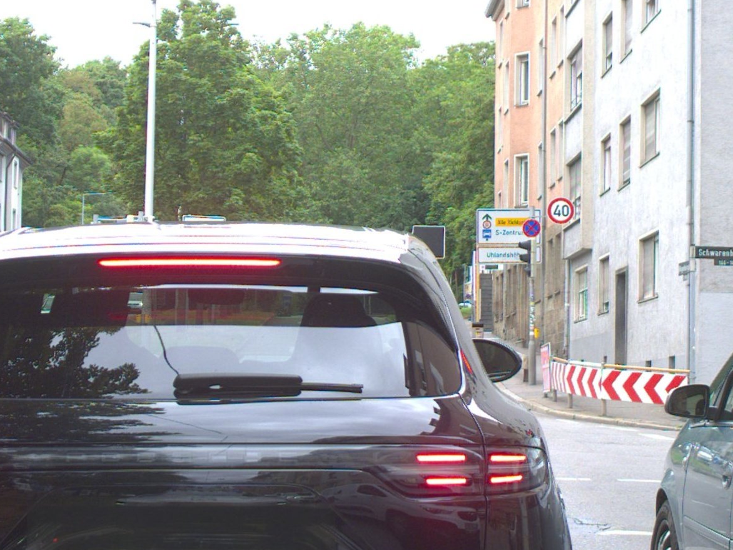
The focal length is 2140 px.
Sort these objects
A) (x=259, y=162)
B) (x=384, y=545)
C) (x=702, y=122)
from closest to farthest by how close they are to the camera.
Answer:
(x=384, y=545) → (x=702, y=122) → (x=259, y=162)

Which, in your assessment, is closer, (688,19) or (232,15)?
(688,19)

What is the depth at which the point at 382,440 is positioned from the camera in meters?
4.88

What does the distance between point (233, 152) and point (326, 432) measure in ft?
186

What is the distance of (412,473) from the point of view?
4.95m

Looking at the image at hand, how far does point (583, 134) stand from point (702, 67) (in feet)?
63.1

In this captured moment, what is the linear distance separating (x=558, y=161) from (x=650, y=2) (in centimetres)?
1731

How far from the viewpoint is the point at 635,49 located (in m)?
47.0

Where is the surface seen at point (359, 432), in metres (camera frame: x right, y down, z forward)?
(-0.01, 0.36, 4.99)

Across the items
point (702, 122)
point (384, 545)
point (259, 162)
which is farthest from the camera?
point (259, 162)

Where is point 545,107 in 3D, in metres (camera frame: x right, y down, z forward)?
(5.36, -4.99, 64.74)

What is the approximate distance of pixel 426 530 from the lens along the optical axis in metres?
5.05

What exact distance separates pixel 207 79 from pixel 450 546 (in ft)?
184

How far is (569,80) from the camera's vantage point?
60.1 m

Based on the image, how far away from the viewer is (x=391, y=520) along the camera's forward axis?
4988 mm

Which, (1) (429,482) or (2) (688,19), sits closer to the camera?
(1) (429,482)

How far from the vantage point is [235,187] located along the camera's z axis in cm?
6312

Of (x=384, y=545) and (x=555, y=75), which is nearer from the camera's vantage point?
(x=384, y=545)

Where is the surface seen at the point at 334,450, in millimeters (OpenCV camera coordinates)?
(-73, 396, 4879)

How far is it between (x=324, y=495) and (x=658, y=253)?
3861 cm

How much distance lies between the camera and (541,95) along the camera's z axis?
2567 inches

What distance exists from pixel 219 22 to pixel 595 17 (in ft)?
45.9

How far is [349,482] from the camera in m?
4.95
